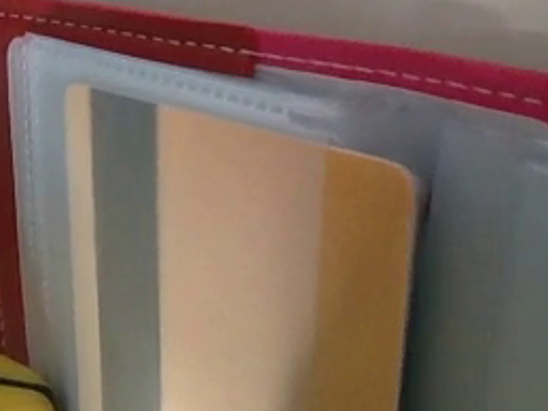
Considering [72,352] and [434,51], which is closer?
[434,51]

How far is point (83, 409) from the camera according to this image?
127 mm

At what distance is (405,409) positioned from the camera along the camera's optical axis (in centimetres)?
9.2

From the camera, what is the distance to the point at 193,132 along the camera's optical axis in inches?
3.79

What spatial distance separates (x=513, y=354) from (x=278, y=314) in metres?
0.03

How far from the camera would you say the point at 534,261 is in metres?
0.08

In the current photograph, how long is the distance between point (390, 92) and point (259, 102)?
15 millimetres

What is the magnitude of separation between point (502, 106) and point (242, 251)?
33mm

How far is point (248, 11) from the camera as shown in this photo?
0.353 feet

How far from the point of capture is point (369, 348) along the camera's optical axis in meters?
0.08

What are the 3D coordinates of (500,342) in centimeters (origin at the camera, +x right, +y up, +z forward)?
(2.2, -1.4, 8.2)

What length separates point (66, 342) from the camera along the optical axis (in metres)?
0.13

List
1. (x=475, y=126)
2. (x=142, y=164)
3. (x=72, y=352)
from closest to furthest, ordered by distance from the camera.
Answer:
1. (x=475, y=126)
2. (x=142, y=164)
3. (x=72, y=352)

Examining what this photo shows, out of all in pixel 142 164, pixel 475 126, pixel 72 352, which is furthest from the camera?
pixel 72 352

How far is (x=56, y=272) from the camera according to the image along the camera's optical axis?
0.12m

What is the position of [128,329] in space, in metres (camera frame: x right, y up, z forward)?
(-0.020, -0.017, 0.114)

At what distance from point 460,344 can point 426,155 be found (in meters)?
0.02

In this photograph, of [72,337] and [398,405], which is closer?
[398,405]

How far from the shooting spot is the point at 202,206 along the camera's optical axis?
0.322 ft

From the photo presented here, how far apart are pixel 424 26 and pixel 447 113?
0.043ft

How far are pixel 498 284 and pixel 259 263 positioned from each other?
1.04 inches

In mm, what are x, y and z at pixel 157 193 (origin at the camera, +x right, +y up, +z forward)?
(-14, 1, 104)

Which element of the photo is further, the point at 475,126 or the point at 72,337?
the point at 72,337
